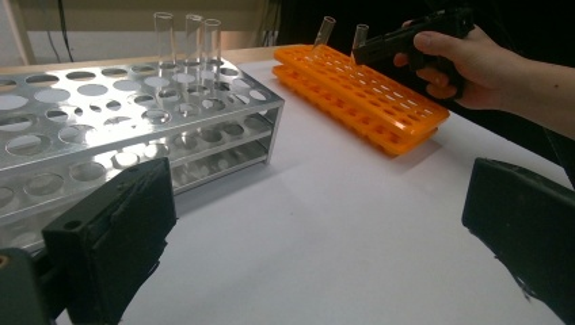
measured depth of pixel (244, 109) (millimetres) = 236
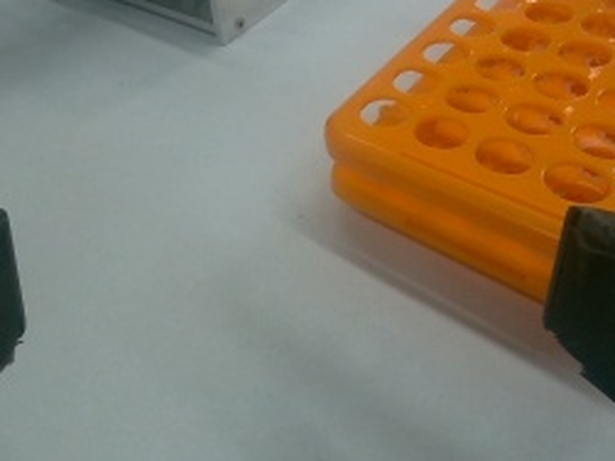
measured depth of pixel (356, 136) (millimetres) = 194
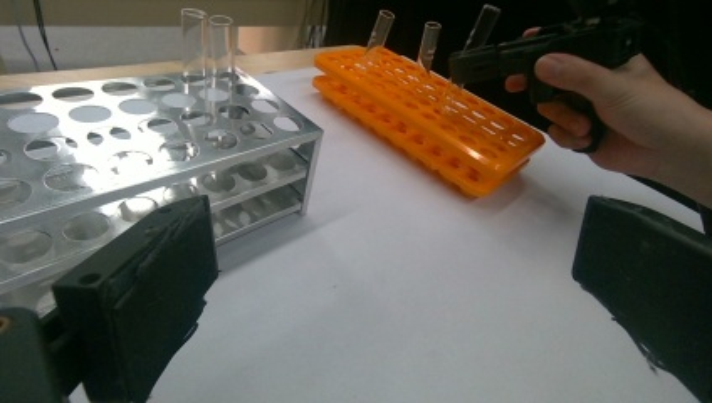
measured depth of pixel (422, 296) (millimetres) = 245
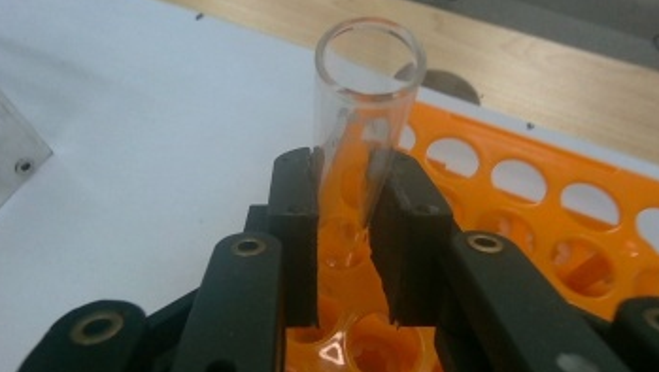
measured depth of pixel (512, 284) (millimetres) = 64
